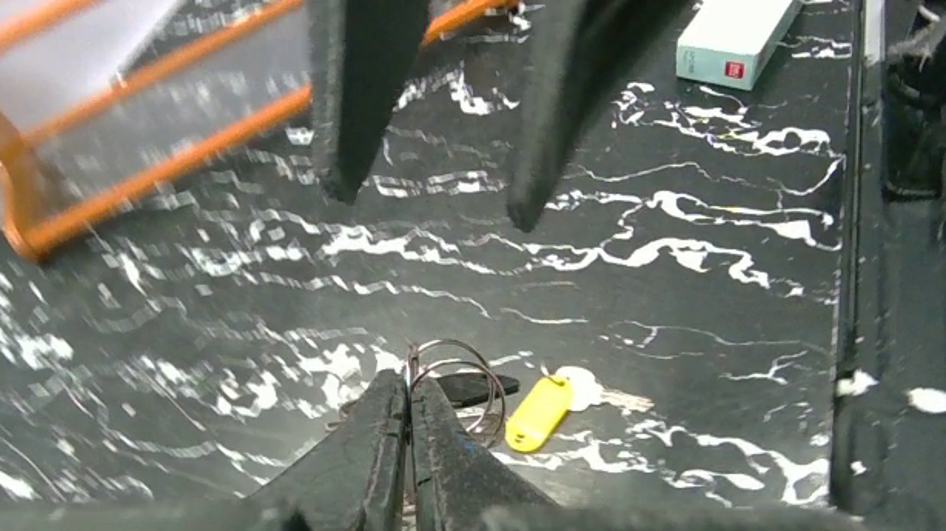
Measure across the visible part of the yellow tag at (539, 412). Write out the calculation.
Actual size: about 4.8 cm
Edge pixels: (512, 448), (565, 381)
Apparent size = sqrt((565 - 512)^2 + (448 - 381)^2) = 85 px
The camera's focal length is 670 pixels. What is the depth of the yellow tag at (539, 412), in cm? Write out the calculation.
Distance from the camera = focal length * actual size / apparent size = 670 * 4.8 / 85 = 37.8 cm
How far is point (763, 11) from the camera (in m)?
0.467
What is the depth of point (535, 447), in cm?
35.8
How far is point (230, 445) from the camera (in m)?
0.414
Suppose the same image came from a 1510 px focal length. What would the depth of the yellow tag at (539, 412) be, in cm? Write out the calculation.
Distance from the camera = focal length * actual size / apparent size = 1510 * 4.8 / 85 = 85.3 cm
